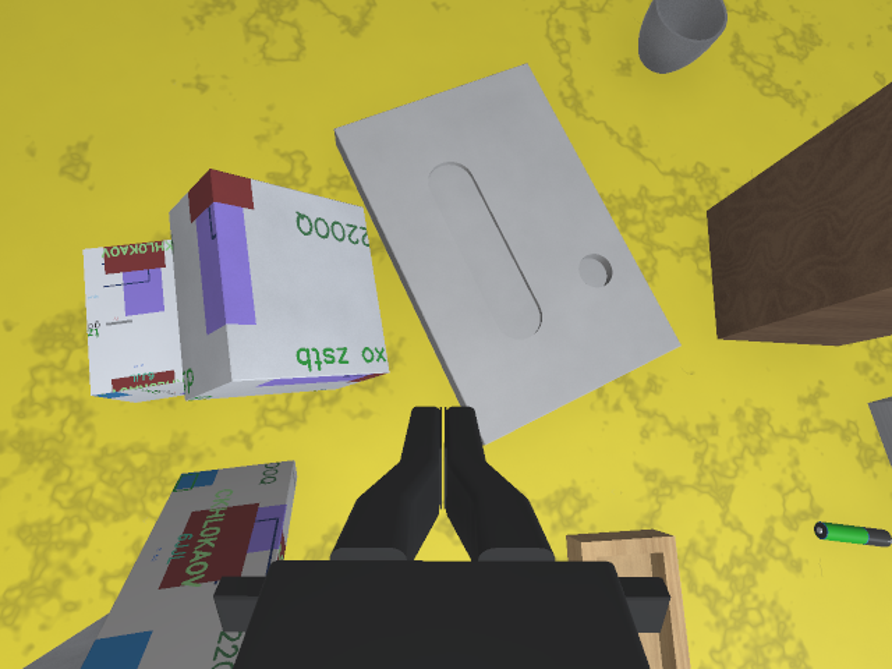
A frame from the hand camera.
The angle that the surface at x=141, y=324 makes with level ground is 0°.
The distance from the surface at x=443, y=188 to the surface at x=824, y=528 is 31.2 cm.
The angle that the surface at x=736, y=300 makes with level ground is 90°.
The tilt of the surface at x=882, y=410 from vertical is 1°.
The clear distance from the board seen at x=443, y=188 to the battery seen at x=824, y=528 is 13.8 cm.
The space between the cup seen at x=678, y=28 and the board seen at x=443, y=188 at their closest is 8.6 cm.
